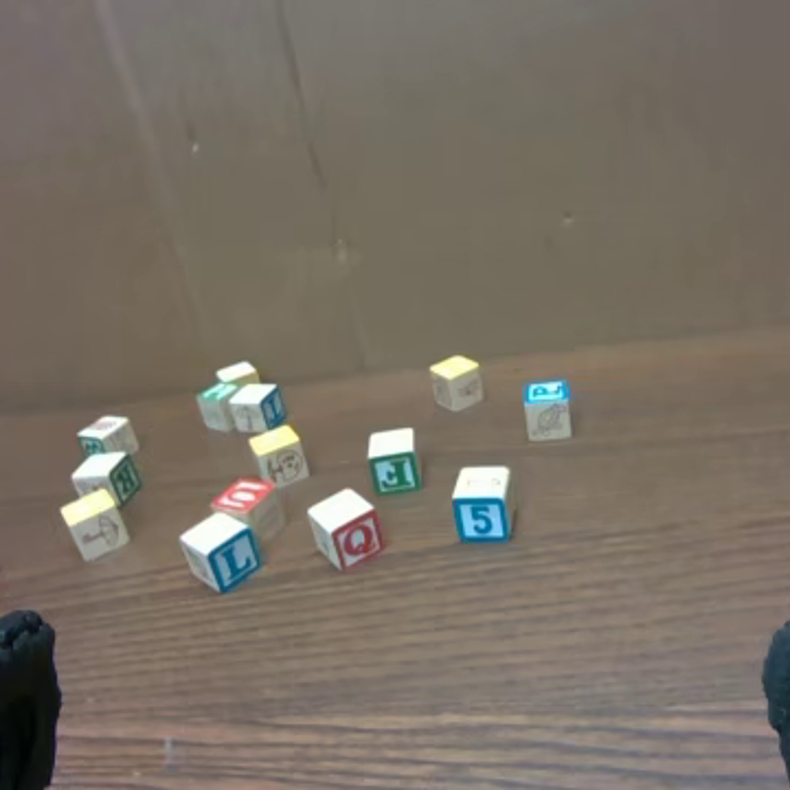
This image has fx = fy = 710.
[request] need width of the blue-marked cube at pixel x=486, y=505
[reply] ~3.4 cm
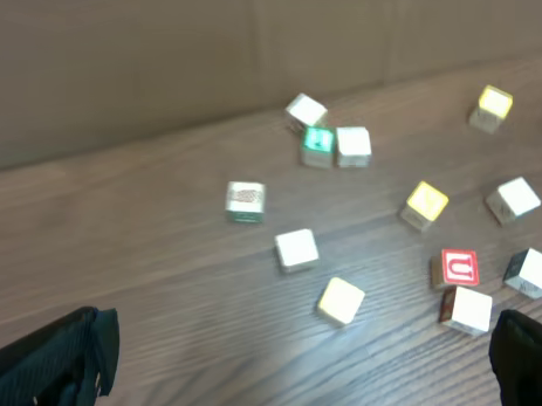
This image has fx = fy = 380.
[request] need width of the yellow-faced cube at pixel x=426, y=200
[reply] ~3.1 cm
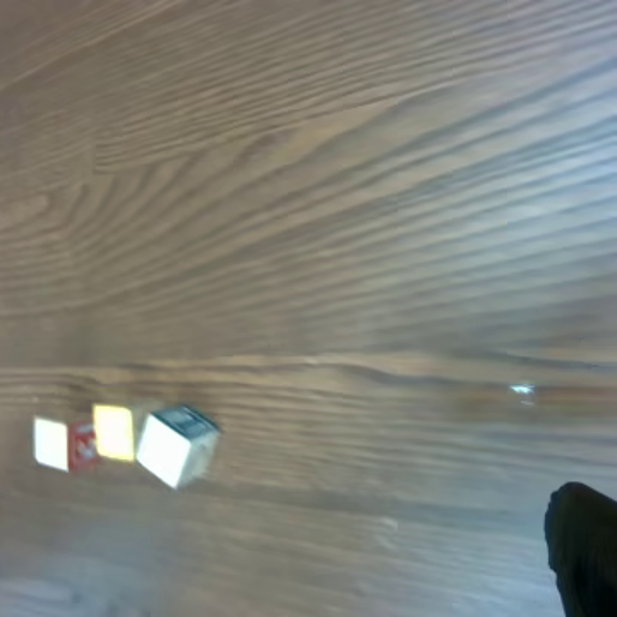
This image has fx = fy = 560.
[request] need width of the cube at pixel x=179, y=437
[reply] ~4.4 cm
